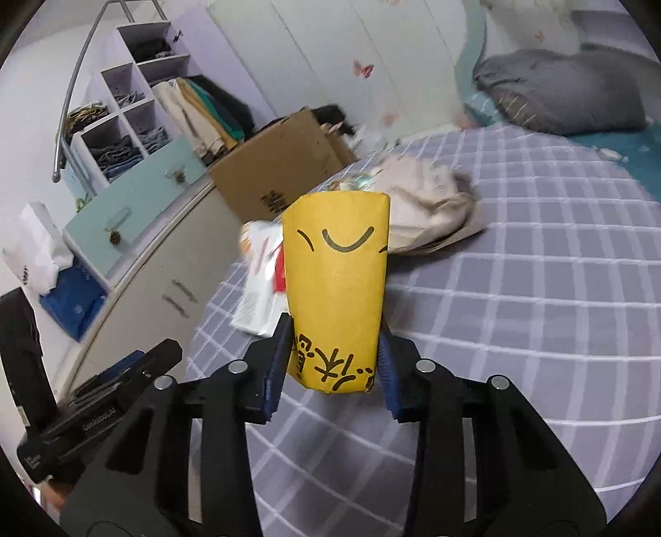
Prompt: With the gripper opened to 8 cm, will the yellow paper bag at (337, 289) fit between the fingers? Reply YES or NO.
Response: YES

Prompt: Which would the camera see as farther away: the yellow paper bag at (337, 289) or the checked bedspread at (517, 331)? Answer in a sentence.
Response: Between the yellow paper bag at (337, 289) and the checked bedspread at (517, 331), the one lying at greater depth is the checked bedspread.

